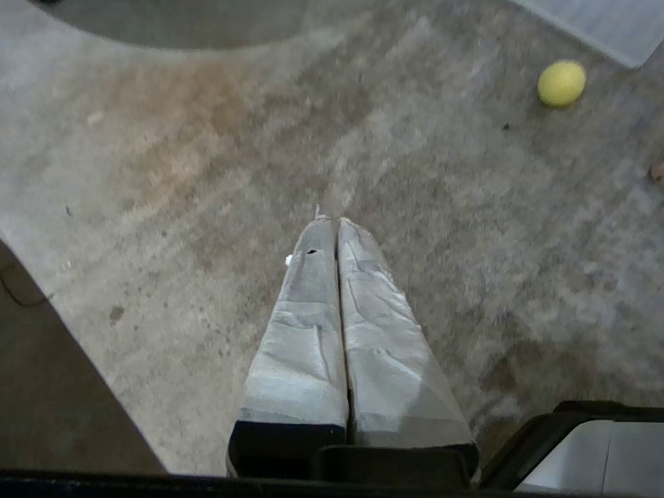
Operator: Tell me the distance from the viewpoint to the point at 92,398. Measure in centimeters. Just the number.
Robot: 61.1
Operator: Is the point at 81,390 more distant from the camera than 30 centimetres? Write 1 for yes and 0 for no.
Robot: 1
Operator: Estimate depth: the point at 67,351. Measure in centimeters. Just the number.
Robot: 62.8
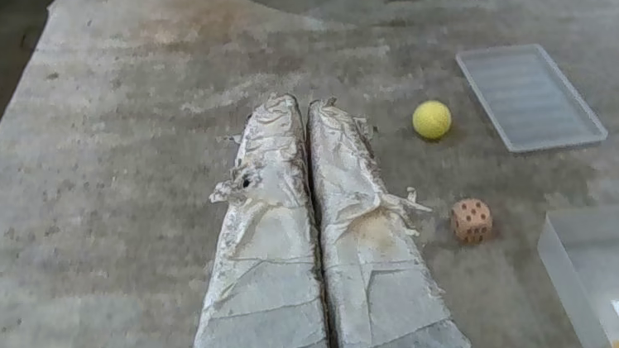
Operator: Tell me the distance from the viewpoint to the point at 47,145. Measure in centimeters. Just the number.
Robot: 96.2
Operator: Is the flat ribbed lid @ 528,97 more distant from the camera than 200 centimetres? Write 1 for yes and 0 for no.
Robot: 0
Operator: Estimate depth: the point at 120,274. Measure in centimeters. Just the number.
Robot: 80.2
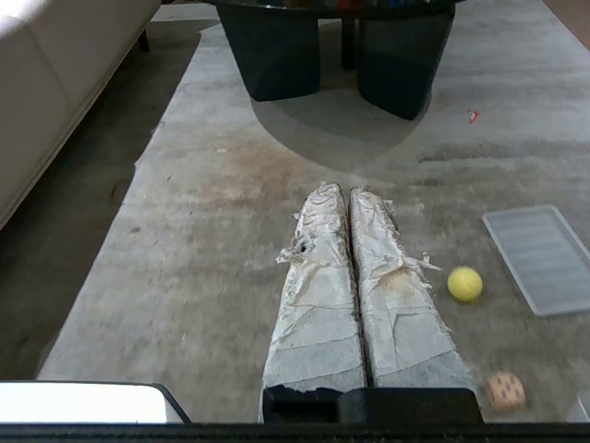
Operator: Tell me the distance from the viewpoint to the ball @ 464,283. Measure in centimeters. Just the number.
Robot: 76.2
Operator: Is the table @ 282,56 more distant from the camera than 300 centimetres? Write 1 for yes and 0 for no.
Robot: 0
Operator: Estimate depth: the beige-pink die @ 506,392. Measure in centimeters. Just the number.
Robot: 62.6
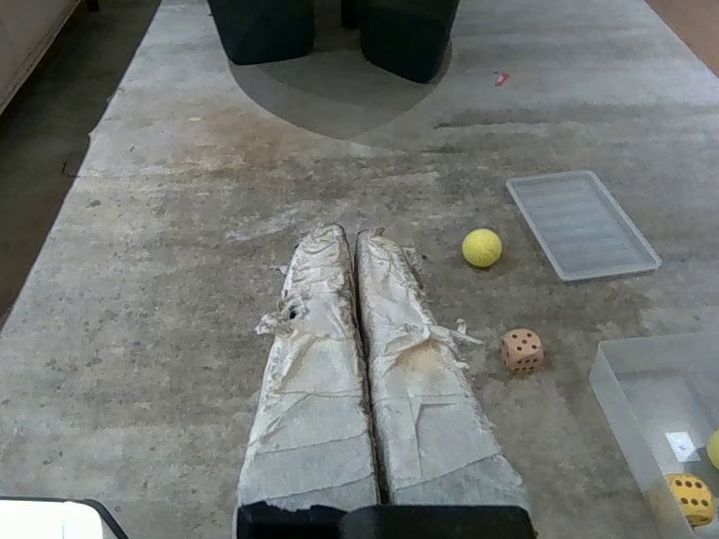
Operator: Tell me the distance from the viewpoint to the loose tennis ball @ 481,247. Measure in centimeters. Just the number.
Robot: 95.6
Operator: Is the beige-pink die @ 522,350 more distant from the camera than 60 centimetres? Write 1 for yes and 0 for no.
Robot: 1
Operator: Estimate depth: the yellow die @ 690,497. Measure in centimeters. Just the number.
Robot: 67.9
